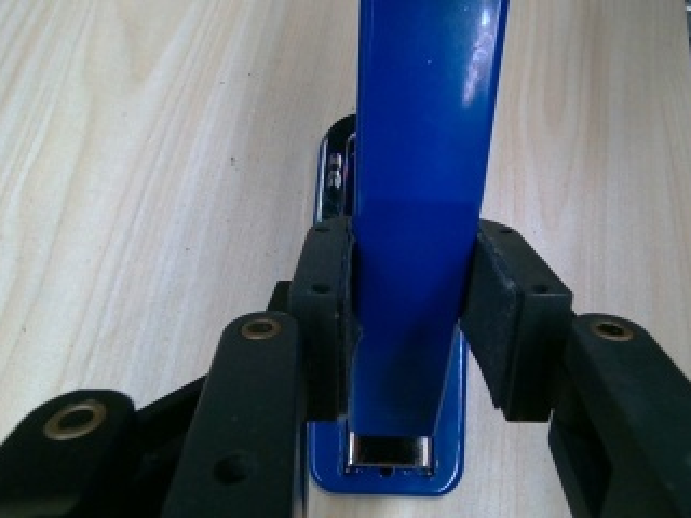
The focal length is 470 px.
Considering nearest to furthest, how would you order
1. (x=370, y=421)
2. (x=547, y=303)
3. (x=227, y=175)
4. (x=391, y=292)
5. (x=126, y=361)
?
(x=547, y=303) → (x=391, y=292) → (x=370, y=421) → (x=126, y=361) → (x=227, y=175)

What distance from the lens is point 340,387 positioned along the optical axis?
80 mm

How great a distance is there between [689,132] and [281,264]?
0.182 meters

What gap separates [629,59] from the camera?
0.670 feet

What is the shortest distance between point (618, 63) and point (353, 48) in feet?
0.396

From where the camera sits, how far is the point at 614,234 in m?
0.176

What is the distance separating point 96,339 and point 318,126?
0.114 meters

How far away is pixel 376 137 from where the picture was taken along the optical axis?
0.082 metres

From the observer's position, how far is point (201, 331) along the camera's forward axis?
0.167 metres

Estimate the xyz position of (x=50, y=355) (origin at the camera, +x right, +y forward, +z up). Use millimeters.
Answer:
(-100, 166, -33)

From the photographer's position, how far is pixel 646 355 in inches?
2.54

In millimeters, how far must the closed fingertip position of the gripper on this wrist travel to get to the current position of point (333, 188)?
66

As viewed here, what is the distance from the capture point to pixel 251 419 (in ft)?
0.185

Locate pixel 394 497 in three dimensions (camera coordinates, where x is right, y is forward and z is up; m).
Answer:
(0.016, 0.147, -0.076)

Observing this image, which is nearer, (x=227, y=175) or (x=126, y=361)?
(x=126, y=361)

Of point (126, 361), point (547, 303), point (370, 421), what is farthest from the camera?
point (126, 361)

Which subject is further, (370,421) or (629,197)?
(629,197)

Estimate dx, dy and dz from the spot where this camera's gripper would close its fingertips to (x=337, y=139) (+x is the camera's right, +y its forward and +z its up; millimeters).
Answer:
(-20, 61, 46)

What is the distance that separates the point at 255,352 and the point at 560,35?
21.5 cm

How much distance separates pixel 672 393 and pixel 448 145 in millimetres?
51

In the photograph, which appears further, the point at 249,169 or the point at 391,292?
the point at 249,169

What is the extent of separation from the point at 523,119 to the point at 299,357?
0.167 meters

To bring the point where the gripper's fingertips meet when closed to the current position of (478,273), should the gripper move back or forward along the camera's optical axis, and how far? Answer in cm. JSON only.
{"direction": "back", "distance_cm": 2.0}

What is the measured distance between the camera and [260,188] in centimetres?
18.5

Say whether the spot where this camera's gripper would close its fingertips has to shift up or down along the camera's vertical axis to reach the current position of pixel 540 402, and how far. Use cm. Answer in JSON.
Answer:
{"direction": "down", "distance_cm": 2.3}

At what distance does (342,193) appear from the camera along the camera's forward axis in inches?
6.54

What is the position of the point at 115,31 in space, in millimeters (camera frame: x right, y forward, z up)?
(-101, 213, 100)
